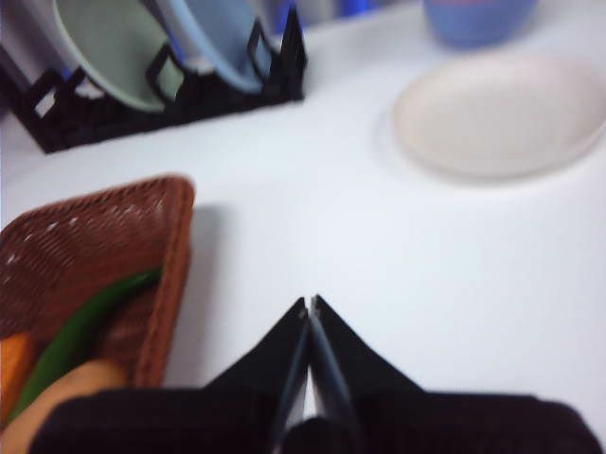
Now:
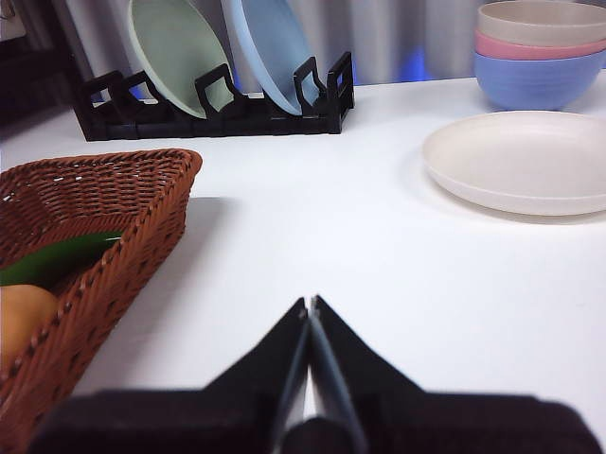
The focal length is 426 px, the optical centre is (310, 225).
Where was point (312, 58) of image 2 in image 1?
[257, 19]
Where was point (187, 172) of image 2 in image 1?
[186, 203]
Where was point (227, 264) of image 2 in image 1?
[246, 277]
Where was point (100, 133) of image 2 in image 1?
[57, 143]
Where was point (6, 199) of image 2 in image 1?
[11, 259]
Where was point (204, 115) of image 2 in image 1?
[161, 108]
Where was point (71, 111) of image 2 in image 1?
[10, 115]
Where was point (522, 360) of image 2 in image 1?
[519, 323]
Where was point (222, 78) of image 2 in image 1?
[167, 59]
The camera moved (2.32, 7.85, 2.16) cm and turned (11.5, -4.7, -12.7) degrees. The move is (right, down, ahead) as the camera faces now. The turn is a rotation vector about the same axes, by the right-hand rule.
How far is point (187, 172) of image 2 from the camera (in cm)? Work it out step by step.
In image 1: (186, 203)
Lens distortion: small
Without the rotation = (186, 203) rotated by (-11.5, 4.7, 12.7) degrees = (221, 265)
Disparity in y = 265 − 172 = 93 px
Pixels from centre = 265 − 225 = 40 px
Depth = (focal length × move down − pixels from centre × move ahead) ÷ disparity = (426 × 7.85 − 40 × 2.16) ÷ 93 = (3344.1 − 86.4) ÷ 93 = 3257.7 ÷ 93 = 35.0 cm
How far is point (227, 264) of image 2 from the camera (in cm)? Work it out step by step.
In image 1: (246, 277)
Lens distortion: small
Without the rotation = (246, 277) rotated by (-11.5, 4.7, 12.7) degrees = (259, 353)
Disparity in y = 353 − 264 = 89 px
Pixels from centre = 353 − 225 = 128 px
Depth = (focal length × move down − pixels from centre × move ahead) ÷ disparity = (426 × 7.85 − 128 × 2.16) ÷ 89 = (3344.1 − 276.48) ÷ 89 = 3067.62 ÷ 89 = 34.5 cm
